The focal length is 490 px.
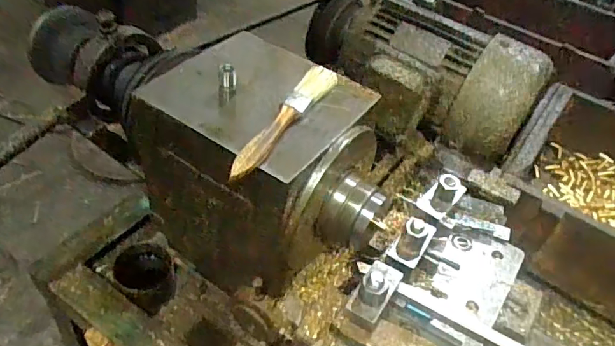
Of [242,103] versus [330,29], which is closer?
[242,103]

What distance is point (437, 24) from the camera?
0.699 m

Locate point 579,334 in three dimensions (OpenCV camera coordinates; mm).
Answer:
(367, 218, 667)

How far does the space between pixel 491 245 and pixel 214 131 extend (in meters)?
0.289

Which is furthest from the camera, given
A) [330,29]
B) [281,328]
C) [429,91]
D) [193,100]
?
[330,29]

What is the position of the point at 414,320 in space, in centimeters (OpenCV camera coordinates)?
(9.0, 12.4, 41.6)

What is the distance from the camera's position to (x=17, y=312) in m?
1.465

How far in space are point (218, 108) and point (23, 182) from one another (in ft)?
5.284

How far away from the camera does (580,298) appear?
0.673 m

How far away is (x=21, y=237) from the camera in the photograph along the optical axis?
168.2 centimetres

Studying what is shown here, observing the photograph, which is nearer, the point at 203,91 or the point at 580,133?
the point at 203,91

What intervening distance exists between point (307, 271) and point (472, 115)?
1.037 ft

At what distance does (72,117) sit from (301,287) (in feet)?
1.012

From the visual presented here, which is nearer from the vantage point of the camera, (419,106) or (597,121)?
(419,106)

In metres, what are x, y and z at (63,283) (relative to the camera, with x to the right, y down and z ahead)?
(-0.313, 0.142, 0.635)

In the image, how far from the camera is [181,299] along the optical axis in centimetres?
64.2

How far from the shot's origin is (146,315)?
628 millimetres

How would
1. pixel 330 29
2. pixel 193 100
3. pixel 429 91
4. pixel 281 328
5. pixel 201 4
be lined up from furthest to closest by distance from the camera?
1. pixel 201 4
2. pixel 330 29
3. pixel 429 91
4. pixel 281 328
5. pixel 193 100

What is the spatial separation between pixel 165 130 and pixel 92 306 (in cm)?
31.7

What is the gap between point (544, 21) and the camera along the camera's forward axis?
114.6 cm

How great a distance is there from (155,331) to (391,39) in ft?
1.651

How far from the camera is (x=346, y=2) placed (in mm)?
805

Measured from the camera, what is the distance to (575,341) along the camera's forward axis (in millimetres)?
658
